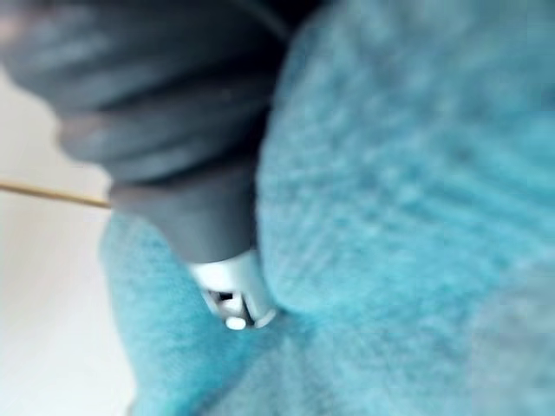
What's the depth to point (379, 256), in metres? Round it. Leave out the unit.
0.07
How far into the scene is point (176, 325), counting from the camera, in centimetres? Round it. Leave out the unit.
9
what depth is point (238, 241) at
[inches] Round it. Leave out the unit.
3
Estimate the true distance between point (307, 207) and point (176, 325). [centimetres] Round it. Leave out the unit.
6
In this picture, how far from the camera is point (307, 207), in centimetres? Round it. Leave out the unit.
6
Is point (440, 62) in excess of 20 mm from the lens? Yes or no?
Yes
